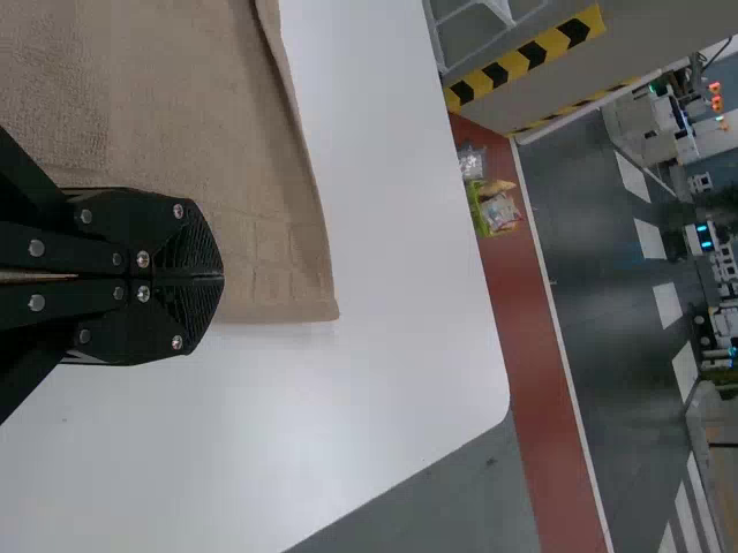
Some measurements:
What's the depth of point x=615, y=378 in this frame, in centimeters? No need to be exact.
=> 363 centimeters
What's the depth of point x=665, y=486 in this frame, in centimeters? No need to be exact.
=> 400 centimeters
What's the depth of point x=550, y=347 in this frame, in centimeters? No need to be exact.
=> 276 centimeters
What's the depth of point x=577, y=432 in this frame, in centimeters? No need to be exact.
=> 276 centimeters
What's the depth of point x=454, y=350 in this frame, in centimeters? No need to be exact.
=> 44 centimeters
What's the depth of point x=513, y=88 in this frame, in centimeters? No need to be exact.
=> 231 centimeters
Let me check the distance from point x=615, y=378 to point x=513, y=88. Measure in centimeters. No need to be exact.
=> 254 centimeters
